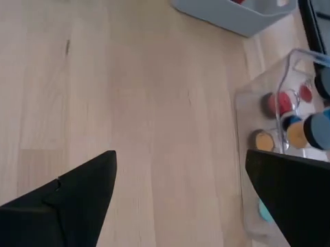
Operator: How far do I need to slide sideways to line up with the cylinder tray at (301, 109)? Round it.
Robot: For the cylinder tray at (301, 109): 20 centimetres right.
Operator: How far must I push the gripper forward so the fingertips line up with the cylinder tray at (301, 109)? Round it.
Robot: About 23 centimetres.
